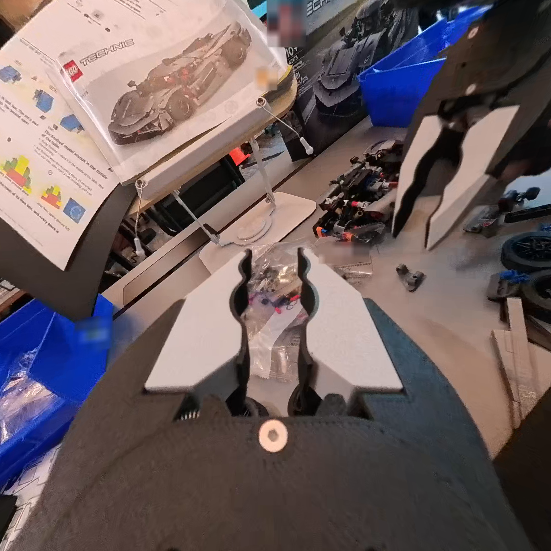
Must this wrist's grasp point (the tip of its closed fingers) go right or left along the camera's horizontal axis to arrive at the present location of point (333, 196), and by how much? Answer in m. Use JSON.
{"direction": "right", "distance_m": 0.084}

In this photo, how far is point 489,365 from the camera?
0.168 metres

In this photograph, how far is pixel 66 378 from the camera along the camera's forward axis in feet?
0.969

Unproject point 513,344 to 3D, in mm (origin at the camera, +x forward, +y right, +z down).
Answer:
(163, 168, 49)

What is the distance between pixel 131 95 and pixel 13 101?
0.638ft

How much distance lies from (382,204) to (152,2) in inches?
17.97

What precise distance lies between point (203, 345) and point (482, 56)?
0.259 meters

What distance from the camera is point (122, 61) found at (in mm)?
306

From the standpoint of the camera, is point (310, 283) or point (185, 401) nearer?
point (185, 401)

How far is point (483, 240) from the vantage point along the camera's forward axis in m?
0.233

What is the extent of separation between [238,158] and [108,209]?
3485 millimetres

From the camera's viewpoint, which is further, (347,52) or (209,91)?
(347,52)

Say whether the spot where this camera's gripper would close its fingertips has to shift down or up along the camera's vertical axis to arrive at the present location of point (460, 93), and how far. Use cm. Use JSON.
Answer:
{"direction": "up", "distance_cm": 12.1}

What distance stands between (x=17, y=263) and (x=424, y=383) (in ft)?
1.716

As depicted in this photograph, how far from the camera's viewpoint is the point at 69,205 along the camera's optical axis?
1.047 ft

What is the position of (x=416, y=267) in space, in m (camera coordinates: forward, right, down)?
(0.247, 0.151, -0.008)

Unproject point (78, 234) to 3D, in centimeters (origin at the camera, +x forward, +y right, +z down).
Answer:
(31.8, -27.1, -5.6)

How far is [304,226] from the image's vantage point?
15.36 inches

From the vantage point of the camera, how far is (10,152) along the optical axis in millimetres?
334

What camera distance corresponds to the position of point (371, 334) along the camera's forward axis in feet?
0.254

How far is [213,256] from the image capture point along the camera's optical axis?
0.455 m

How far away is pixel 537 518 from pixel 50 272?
20.43 inches

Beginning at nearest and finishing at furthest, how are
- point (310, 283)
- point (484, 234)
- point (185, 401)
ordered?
point (185, 401), point (310, 283), point (484, 234)

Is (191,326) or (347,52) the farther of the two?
(347,52)

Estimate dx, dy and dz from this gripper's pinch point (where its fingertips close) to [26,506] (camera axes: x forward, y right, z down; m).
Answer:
(0.114, -0.286, 0.281)

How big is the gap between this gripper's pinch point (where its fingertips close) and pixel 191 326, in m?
0.084

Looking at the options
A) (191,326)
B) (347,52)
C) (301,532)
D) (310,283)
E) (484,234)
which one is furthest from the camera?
(347,52)
